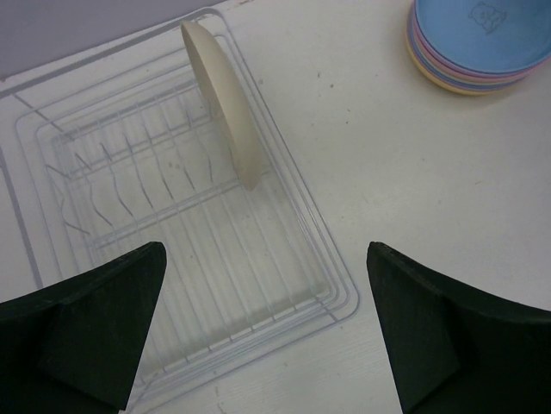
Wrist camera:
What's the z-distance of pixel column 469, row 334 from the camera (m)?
roughly 0.070 meters
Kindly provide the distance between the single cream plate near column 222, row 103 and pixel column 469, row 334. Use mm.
roughly 274 millimeters
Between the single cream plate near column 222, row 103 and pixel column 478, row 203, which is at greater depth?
pixel column 478, row 203
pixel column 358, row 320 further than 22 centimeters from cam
yes
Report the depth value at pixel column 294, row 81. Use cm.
roughly 50.8 centimeters
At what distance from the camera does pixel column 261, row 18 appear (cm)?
roughly 53.1 centimeters
